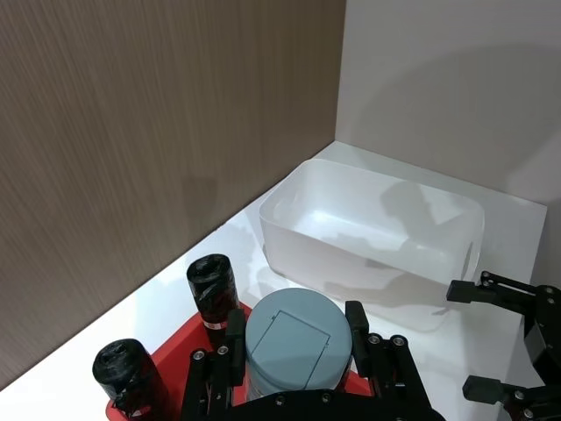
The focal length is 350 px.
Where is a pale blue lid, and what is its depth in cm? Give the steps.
Position in the image: (294, 338)
Edges: (246, 347), (351, 333)
Apparent size = √((351 − 246)² + (347 − 333)²) = 106 px
Actual size ≈ 5.0 cm
Distance from the camera = focal length × actual size ÷ apparent size = 350 × 5.0 ÷ 106 = 16.5 cm
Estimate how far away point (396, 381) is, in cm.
14.9
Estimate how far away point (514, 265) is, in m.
0.570
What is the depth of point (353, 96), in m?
0.829
